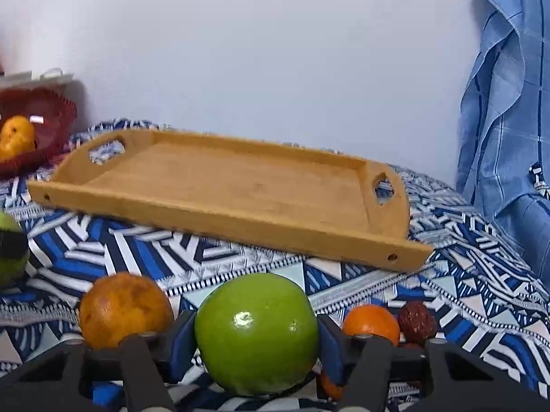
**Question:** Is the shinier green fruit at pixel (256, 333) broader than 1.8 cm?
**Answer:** yep

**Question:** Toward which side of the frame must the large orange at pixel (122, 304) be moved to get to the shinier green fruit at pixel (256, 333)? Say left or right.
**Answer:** right

